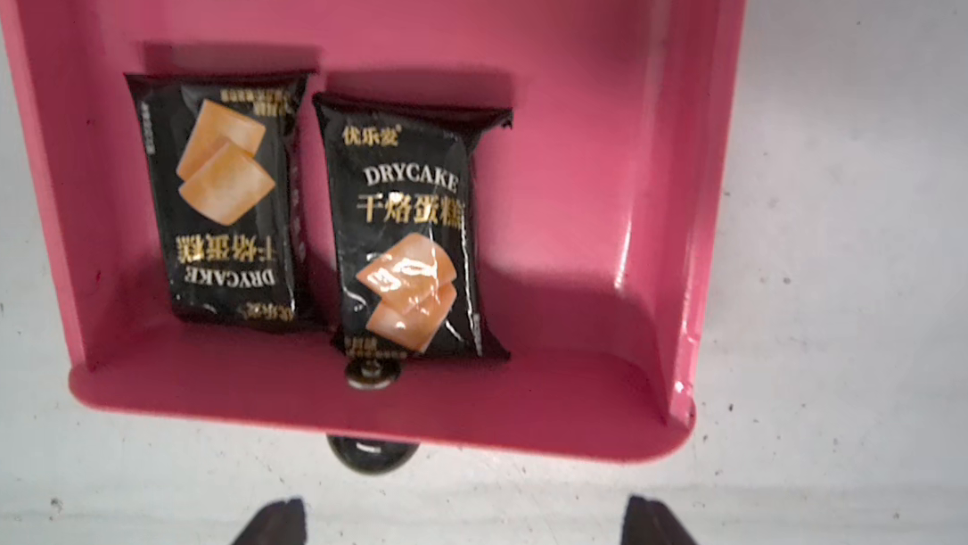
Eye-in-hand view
### To pick up the black cookie packet @ 215,123, how wide is it across?
[A] 1.9 centimetres
[B] 4.3 centimetres
[B] 4.3 centimetres

### Looking at this picture, how long is the black cookie packet @ 215,123?
[A] 11.0 centimetres
[B] 4.3 centimetres
[C] 6.9 centimetres
[C] 6.9 centimetres

### Compute the depth of the black cookie packet @ 215,123 in camera coordinates.
[A] 16.9 centimetres
[B] 29.0 centimetres
[C] 9.8 centimetres
[A] 16.9 centimetres

